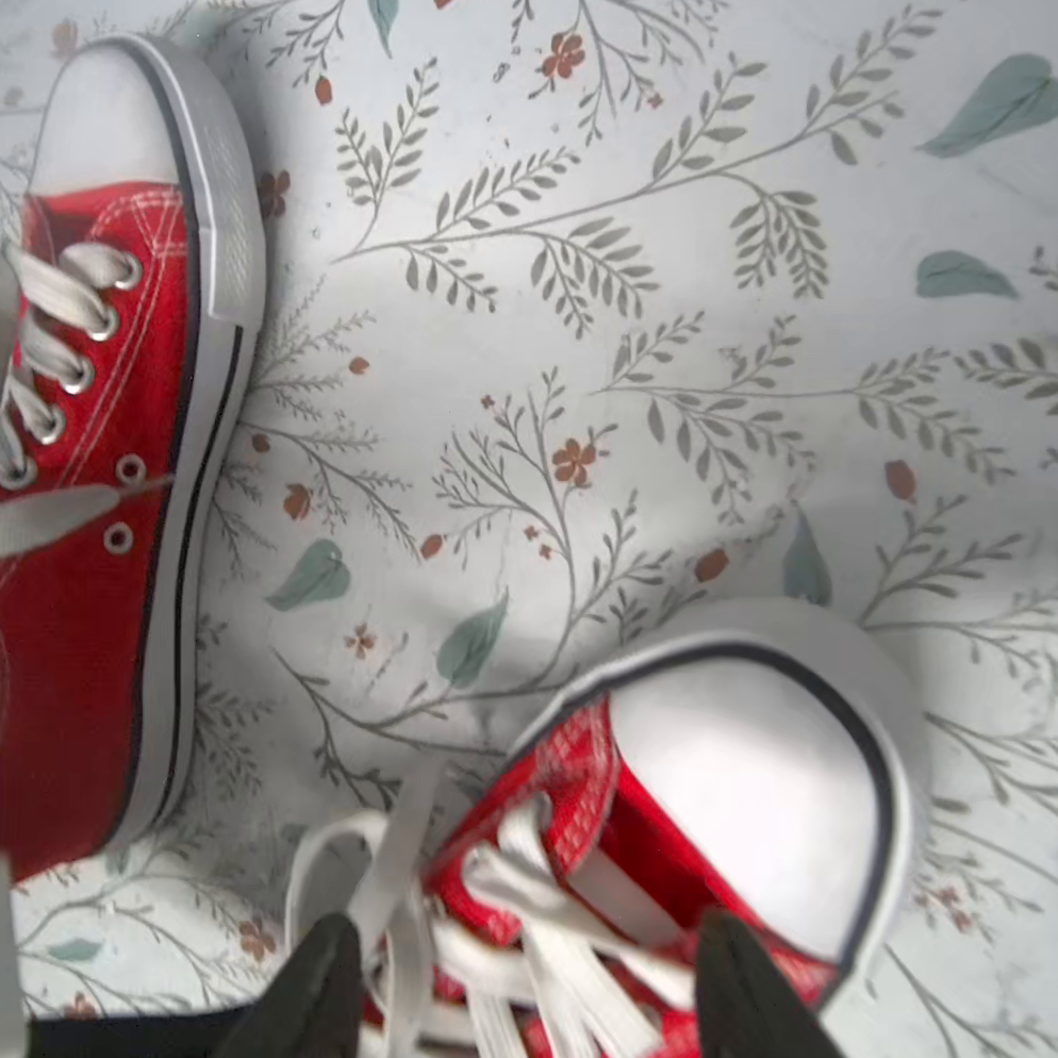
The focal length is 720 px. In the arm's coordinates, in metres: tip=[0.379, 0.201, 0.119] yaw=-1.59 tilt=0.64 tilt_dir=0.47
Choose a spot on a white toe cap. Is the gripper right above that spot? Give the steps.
White toe cap: pixel (750, 784)
Where the gripper would land: (631, 837)
Gap right in the image ≈ 0.025 m
Gap up in the image ≈ 0.012 m
Image right, in the arm's axes = (cos(yaw), sin(yaw)) = (cos(-1.59), sin(-1.59)) = (-0.019, -1.000)
Image up, in the arm's axes = (-sin(yaw), cos(yaw)) = (1.000, -0.019)
Move = gap right · image right + gap up · image up = 0.025 · (-0.019, -1.000) + 0.012 · (1.000, -0.019) = (0.012, -0.025) m
Target = tip + move = (0.379, 0.201) + (0.012, -0.025) = (0.391, 0.176) m
Distance to move = √(0.012² + (-0.025)²) = 0.028 m
Lined up (within 0.02 m)? 0.028 ≥ 0.02, so no
